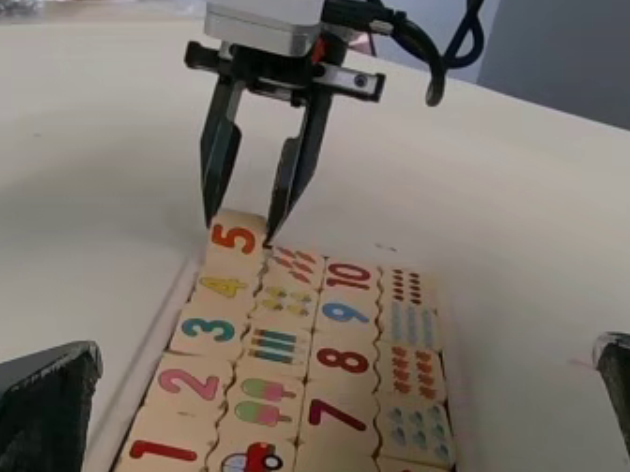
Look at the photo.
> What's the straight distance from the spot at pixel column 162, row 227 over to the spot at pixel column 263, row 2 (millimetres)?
Around 136 millimetres, point to point.
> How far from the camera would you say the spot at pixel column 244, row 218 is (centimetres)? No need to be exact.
About 37 centimetres.
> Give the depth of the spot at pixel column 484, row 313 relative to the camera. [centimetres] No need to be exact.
The spot at pixel column 484, row 313 sits about 37 centimetres away.
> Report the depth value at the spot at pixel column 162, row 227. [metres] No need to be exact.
Maybe 0.37 metres.
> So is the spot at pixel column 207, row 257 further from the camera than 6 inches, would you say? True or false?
True.
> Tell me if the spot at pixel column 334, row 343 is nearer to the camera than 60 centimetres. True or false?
True.
